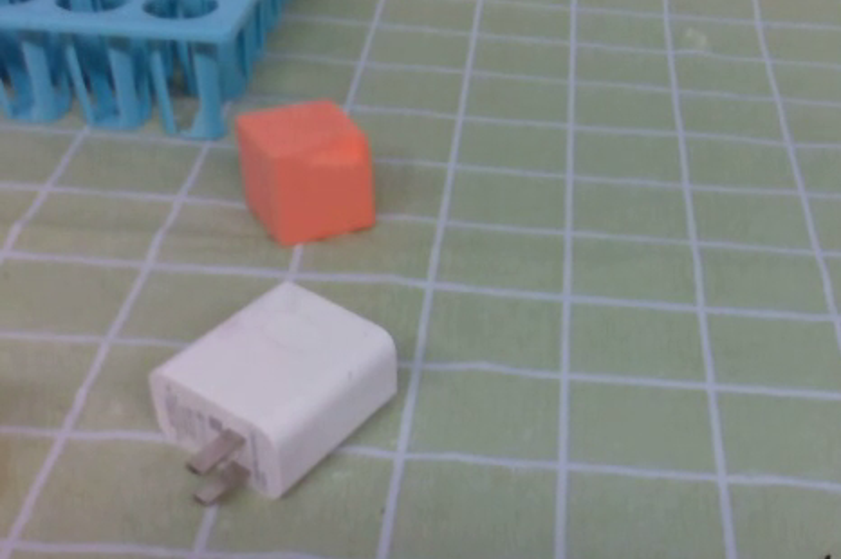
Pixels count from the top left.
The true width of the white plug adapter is 6.3 cm.
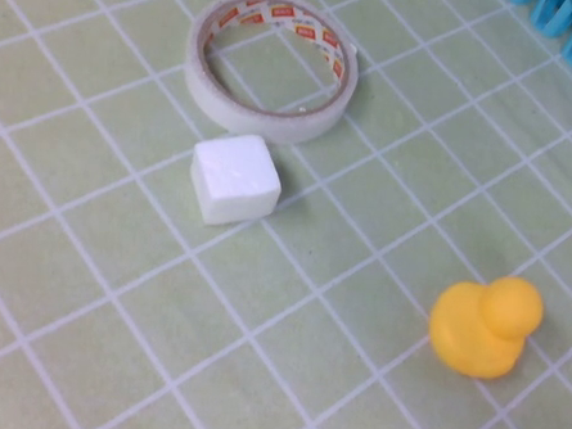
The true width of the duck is 5.1 cm.
